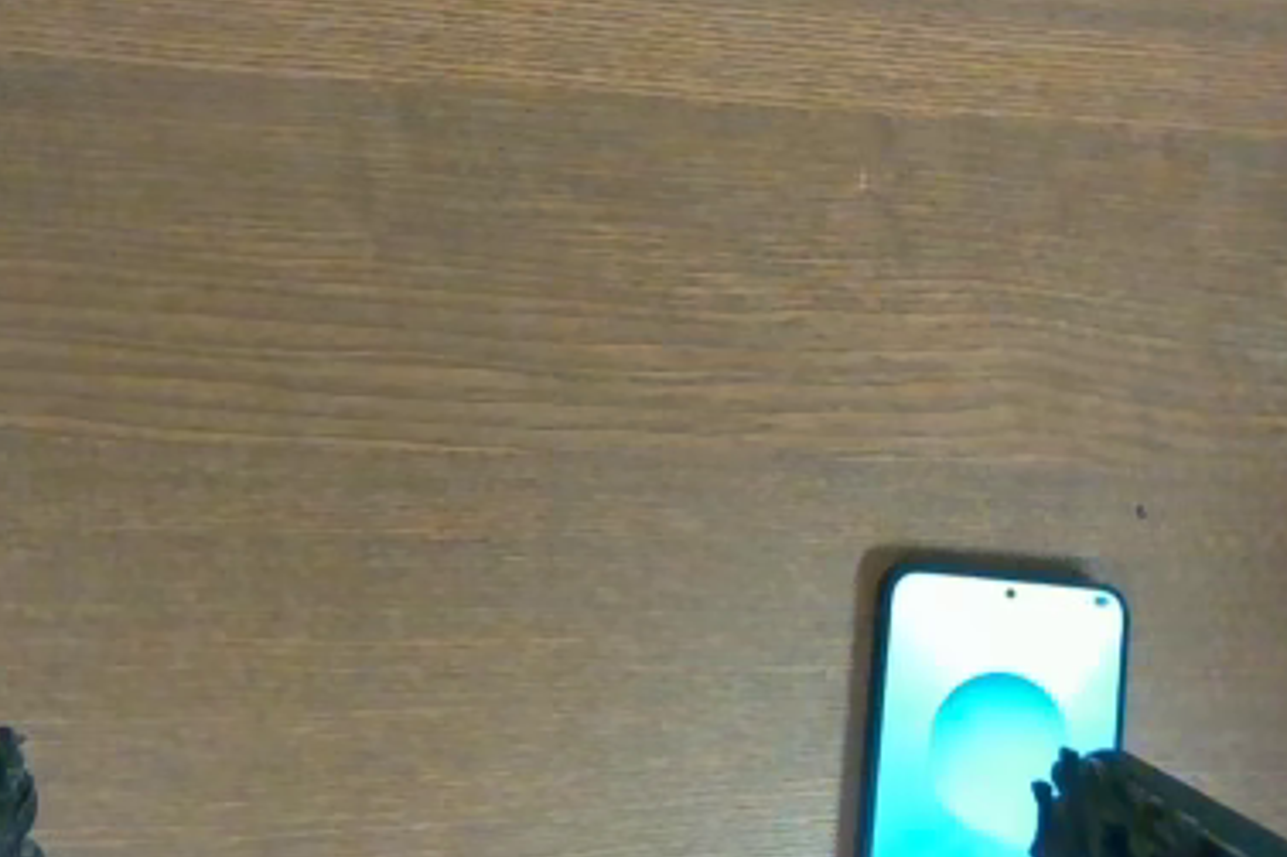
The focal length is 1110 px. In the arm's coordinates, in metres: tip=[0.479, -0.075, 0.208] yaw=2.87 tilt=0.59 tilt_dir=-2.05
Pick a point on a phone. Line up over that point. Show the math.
Phone: at (998, 647)
Spot straight below the gripper: (444, 620)
Gap right in the image ~ 0.161 m
Gap up in the image ~ -0.008 m
Image right, in the arm's axes = (cos(yaw), sin(yaw)) = (cos(2.87), sin(2.87)) = (-0.963, 0.268)
Image up, in the arm's axes = (-sin(yaw), cos(yaw)) = (-0.268, -0.963)
Move = gap right * image right + gap up * image up = 0.161 * (-0.963, 0.268) + (-0.008) * (-0.268, -0.963) = (-0.153, 0.051) m
New position = tip + move = (0.479, -0.075) + (-0.153, 0.051) = (0.326, -0.024) m
Length of the move = sqrt((-0.153)**2 + 0.051**2) = 0.161 m
Lined up before the move (within 0.02 m)? 0.161 >= 0.02, so no
